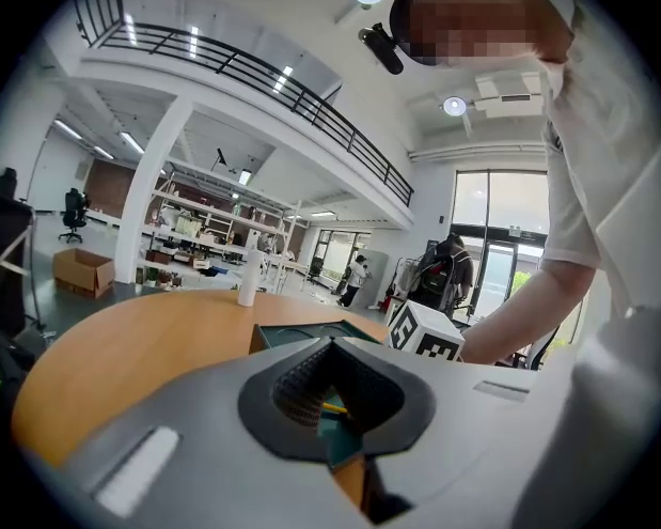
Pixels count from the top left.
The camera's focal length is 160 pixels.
Query: Where along the depth axis is the white bottle, counting from the camera? Report lengths in metres. No need to be exact. Answer in JSON.
Result: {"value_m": 0.5}
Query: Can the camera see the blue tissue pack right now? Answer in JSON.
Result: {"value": false}
